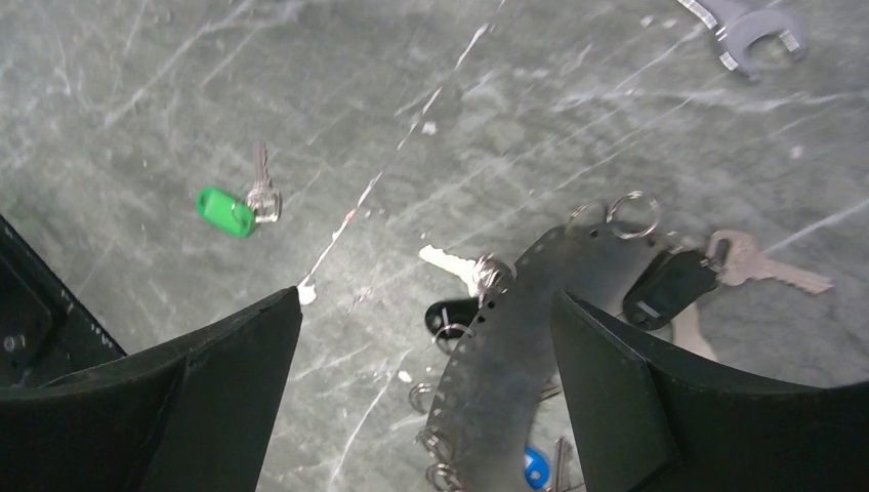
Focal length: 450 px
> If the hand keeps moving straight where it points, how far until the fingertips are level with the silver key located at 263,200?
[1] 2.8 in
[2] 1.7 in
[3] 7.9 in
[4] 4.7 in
4
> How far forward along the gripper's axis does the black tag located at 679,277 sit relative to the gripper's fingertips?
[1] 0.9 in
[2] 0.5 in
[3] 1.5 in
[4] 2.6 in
3
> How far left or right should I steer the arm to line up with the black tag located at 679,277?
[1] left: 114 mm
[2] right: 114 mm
2
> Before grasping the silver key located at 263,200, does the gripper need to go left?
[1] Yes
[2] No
1
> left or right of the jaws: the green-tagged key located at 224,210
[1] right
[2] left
2
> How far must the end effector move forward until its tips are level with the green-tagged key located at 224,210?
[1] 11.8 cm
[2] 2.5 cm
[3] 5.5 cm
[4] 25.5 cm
1
